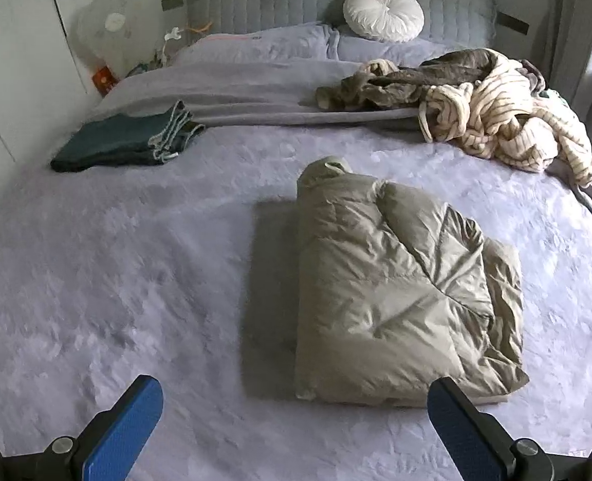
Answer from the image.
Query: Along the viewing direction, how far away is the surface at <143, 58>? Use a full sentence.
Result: The surface at <143, 58> is at a depth of 163.2 cm.
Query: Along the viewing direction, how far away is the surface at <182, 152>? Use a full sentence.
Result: The surface at <182, 152> is at a depth of 70.5 cm.
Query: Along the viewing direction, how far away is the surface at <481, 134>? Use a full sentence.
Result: The surface at <481, 134> is at a depth of 64.3 cm.
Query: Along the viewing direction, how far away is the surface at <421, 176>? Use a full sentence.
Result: The surface at <421, 176> is at a depth of 60.5 cm.
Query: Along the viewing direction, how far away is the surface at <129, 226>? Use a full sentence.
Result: The surface at <129, 226> is at a depth of 53.5 cm.
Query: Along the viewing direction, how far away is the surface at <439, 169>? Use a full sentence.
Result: The surface at <439, 169> is at a depth of 62.8 cm.
